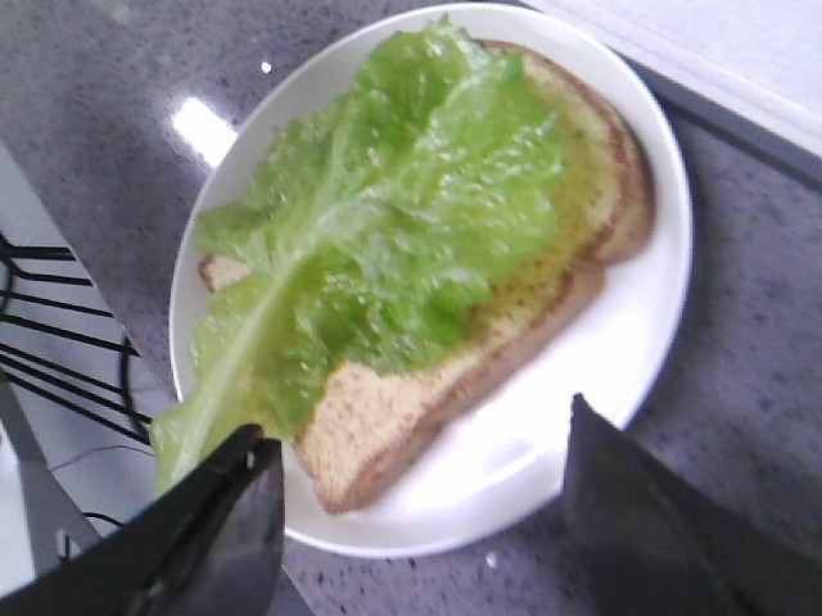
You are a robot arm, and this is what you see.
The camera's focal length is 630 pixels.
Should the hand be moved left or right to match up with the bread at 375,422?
Left.
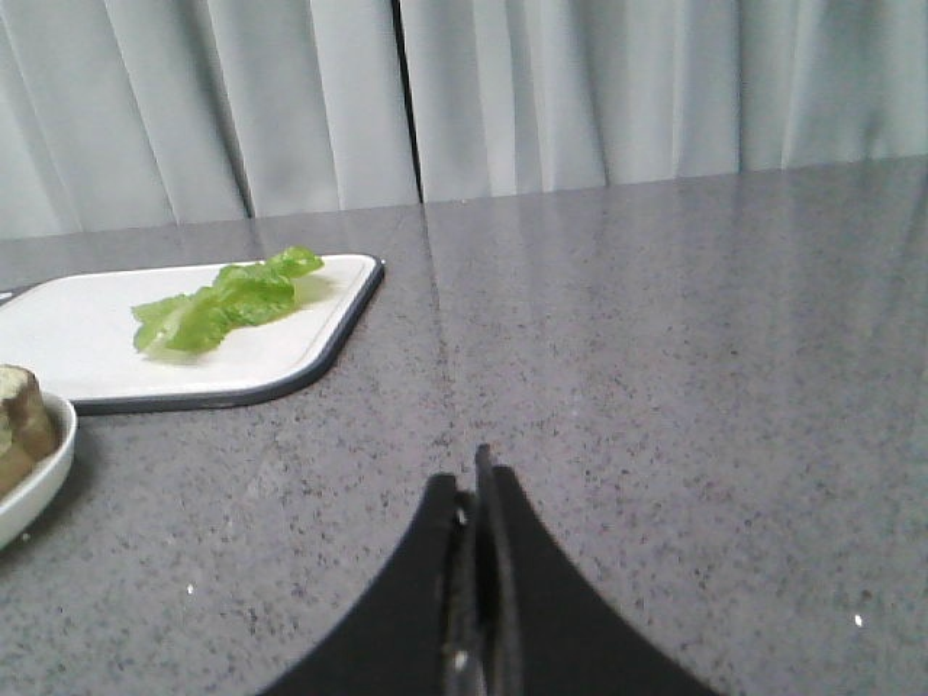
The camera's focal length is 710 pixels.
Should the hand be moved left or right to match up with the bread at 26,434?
Left.
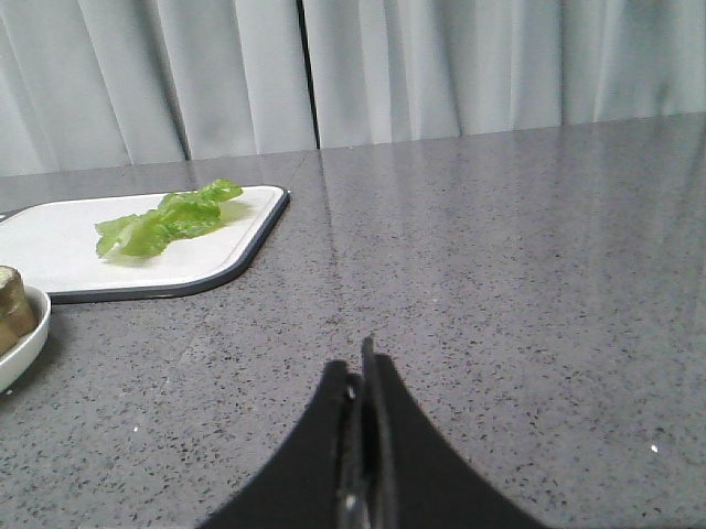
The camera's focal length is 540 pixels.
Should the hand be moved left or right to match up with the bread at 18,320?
Left.
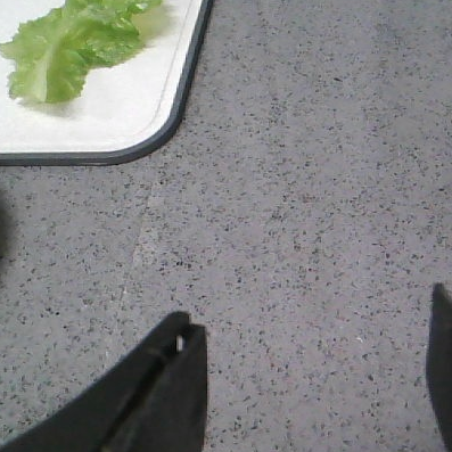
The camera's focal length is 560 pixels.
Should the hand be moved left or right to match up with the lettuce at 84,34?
Left.
